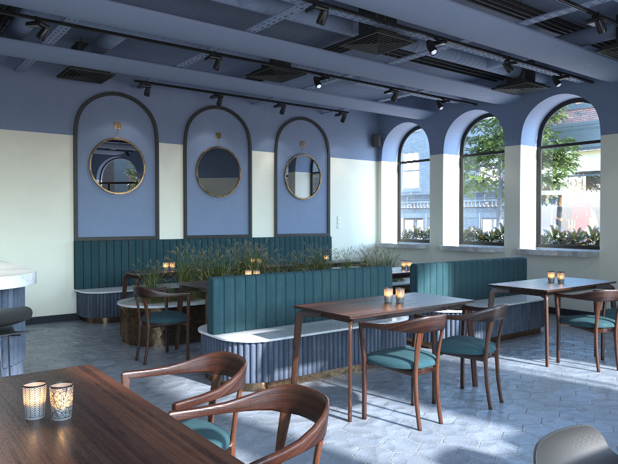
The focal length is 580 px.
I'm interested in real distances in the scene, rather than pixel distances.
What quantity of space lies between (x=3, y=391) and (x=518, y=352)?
5.41 meters

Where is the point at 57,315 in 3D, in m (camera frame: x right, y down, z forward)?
(-3.59, 1.19, 8.27)

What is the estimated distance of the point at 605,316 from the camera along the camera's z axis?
6.12 m

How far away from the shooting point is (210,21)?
7.16 meters

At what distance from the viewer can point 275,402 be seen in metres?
2.33

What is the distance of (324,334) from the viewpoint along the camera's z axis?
5.26 meters

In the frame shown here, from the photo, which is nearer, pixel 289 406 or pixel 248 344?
pixel 289 406

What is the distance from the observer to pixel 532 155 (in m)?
9.66

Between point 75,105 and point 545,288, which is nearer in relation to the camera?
point 545,288

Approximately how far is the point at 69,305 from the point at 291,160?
15.1ft

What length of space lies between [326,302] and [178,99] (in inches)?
225

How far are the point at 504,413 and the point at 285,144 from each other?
722 centimetres

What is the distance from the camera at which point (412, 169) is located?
12.0 metres

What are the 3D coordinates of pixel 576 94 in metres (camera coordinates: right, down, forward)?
(4.00, -2.06, 8.69)

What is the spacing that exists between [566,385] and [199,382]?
324 cm

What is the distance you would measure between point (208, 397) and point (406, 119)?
9.73 metres

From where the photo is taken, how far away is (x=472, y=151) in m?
10.8

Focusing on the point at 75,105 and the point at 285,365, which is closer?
the point at 285,365

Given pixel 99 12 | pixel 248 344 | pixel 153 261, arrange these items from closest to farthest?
pixel 248 344
pixel 99 12
pixel 153 261

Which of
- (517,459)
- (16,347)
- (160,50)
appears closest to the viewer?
(517,459)

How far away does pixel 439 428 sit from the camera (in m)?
4.04

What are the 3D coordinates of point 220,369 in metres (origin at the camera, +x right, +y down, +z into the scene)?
(-0.44, 0.69, 2.89)

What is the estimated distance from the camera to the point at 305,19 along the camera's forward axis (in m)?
6.21
